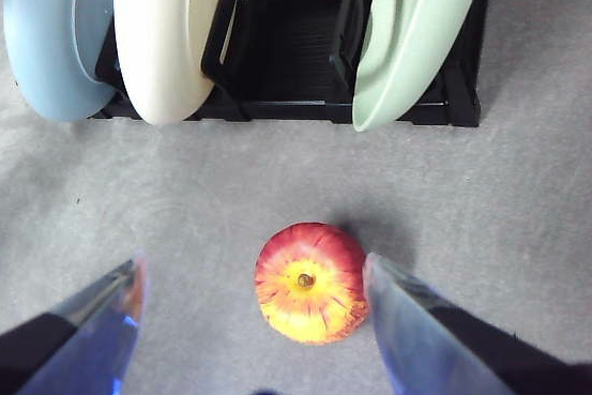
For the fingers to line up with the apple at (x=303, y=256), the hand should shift 2.6 centimetres to the right.
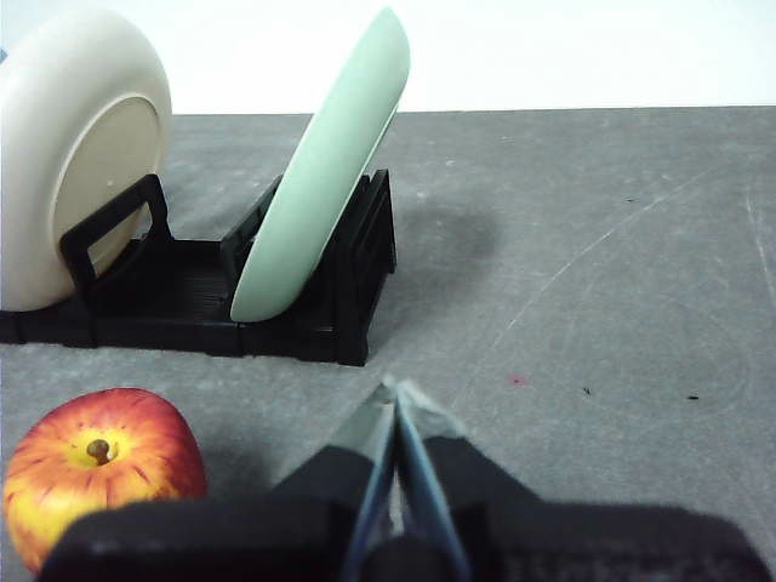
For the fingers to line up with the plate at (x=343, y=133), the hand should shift 2.3 centimetres to the left.
